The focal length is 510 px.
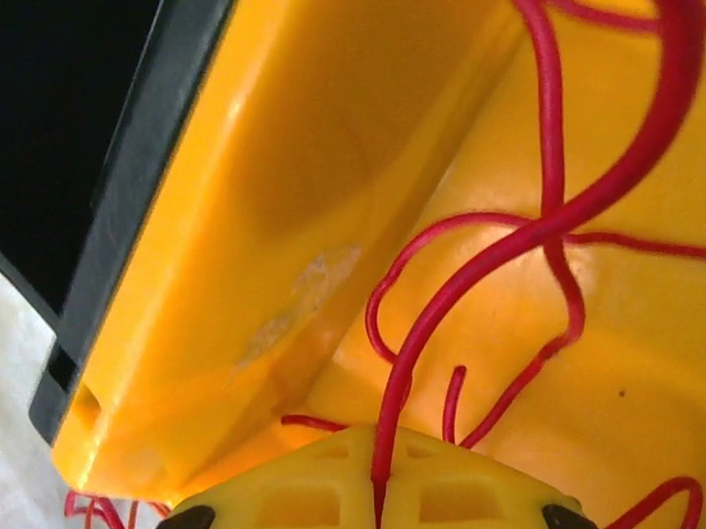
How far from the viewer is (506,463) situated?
0.130 meters

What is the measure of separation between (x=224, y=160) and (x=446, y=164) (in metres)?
0.071

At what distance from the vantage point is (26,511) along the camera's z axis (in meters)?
0.253

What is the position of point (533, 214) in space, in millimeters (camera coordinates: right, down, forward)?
(44, -12, 120)

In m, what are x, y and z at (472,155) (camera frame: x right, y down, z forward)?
(0.030, -0.027, 0.126)

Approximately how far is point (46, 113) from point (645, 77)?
0.582ft

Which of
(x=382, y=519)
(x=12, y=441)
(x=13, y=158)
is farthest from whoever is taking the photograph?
(x=12, y=441)

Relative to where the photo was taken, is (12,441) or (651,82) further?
(12,441)

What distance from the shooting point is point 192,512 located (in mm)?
63

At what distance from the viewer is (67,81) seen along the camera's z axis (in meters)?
0.168

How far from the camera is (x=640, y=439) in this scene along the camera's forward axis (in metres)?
0.114

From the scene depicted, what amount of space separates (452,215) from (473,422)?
5.5 centimetres

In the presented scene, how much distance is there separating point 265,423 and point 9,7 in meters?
0.138

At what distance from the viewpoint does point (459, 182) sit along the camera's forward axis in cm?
12.8

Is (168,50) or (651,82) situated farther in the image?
(651,82)

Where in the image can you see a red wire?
[472, 270]

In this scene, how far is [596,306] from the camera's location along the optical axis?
11.6cm

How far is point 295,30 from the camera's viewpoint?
63mm
